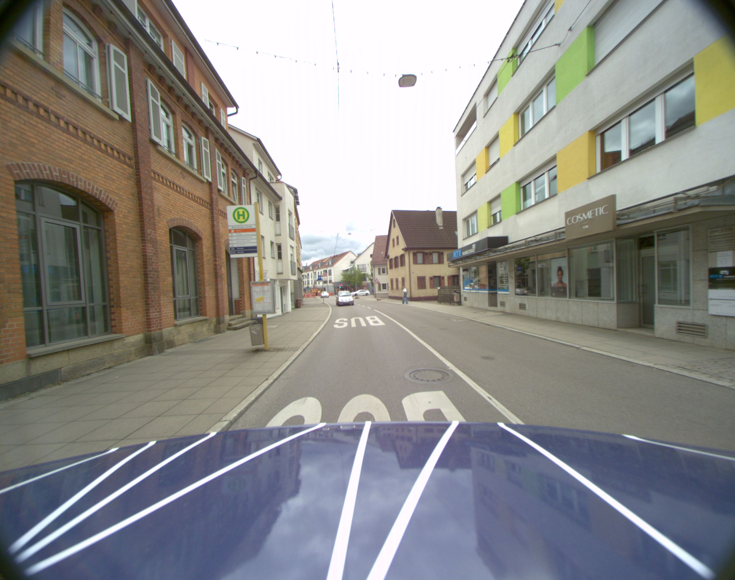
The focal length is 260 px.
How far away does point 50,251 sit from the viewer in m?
5.17

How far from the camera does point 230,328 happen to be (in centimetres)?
1098

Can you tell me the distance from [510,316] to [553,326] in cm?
301

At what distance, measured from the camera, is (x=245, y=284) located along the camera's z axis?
13080mm

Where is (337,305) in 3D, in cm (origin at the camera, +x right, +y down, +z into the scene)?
(-354, 143, 2879)

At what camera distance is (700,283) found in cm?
528

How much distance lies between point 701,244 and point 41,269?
41.9ft

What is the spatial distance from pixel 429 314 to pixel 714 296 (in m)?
10.4

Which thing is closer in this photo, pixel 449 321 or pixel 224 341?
pixel 224 341

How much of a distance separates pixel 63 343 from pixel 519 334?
37.4ft

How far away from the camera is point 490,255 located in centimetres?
1372

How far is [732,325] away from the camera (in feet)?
15.9

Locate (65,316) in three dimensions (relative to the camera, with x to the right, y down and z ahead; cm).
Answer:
(-597, 46, 508)

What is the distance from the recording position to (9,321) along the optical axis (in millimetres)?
4046

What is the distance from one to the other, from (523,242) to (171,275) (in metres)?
12.1

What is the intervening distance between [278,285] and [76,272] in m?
13.4

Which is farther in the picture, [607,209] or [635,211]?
[635,211]

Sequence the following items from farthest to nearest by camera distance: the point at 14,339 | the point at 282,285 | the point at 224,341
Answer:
1. the point at 282,285
2. the point at 224,341
3. the point at 14,339

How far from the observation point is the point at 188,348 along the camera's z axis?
8106 millimetres

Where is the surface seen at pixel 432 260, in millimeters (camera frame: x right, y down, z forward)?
(7105, -3639, 28790)

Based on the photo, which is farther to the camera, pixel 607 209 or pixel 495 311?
pixel 495 311

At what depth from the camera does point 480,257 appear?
15589mm

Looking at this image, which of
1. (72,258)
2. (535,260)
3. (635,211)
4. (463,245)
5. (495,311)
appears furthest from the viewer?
(463,245)
